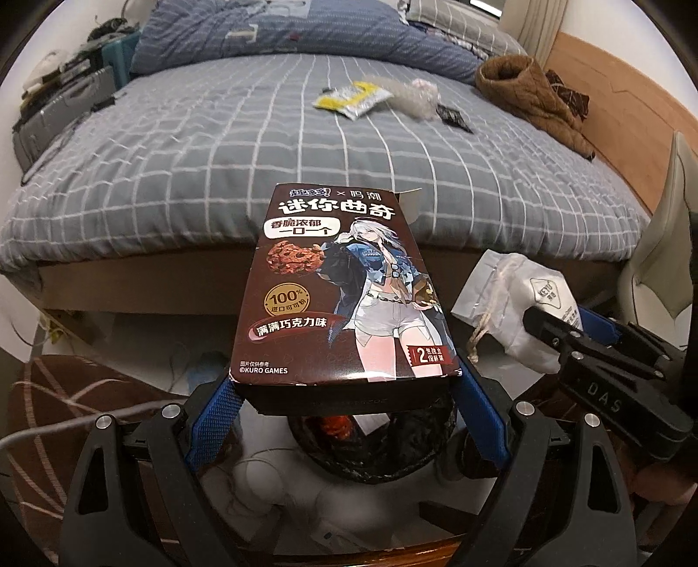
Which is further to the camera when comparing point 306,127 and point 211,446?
point 306,127

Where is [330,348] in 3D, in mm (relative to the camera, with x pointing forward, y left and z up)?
(98, 6, -23)

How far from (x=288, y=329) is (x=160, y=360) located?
28.29 inches

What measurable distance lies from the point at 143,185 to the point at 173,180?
0.042 m

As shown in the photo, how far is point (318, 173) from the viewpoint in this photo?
9.91 inches

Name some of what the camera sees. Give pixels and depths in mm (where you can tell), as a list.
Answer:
- black-lined trash bin (375, 454): 409 mm
- clear plastic bag (410, 96)
- chocolate cookie box (345, 297): 114 mm
- checked bed (218, 153): 238 mm
- small black packet (454, 118): 401 mm
- yellow wrapper (354, 98): 342 mm

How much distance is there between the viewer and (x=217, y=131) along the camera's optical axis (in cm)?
26.4

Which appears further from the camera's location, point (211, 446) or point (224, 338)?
point (224, 338)

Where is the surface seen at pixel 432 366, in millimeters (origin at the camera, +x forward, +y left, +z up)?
(94, -32, -30)

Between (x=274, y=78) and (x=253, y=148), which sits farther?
(x=274, y=78)

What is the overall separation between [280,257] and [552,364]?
186 mm

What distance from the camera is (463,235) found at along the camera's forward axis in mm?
288

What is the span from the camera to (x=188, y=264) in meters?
0.308

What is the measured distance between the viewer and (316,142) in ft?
0.876

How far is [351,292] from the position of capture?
0.117 m

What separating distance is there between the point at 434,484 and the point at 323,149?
74.0 centimetres

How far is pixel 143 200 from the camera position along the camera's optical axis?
22.2cm

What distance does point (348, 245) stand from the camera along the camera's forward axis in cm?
13.9
